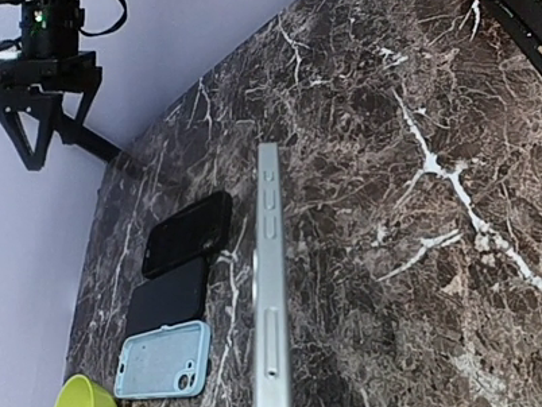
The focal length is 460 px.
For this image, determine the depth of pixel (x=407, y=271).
about 31.7 centimeters
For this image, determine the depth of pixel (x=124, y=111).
about 90.7 centimeters
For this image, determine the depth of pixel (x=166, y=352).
about 45.9 centimeters
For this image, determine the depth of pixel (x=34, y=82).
about 34.7 centimeters
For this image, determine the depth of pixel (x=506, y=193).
about 28.7 centimeters
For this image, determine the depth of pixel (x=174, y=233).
about 55.3 centimeters
